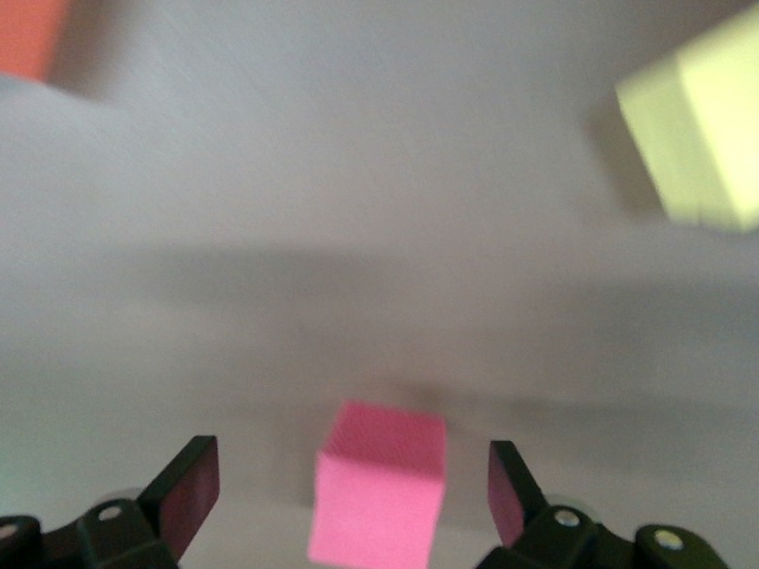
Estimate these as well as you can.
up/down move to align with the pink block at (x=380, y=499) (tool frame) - 3.8 cm down
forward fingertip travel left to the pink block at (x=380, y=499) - 4.3 cm
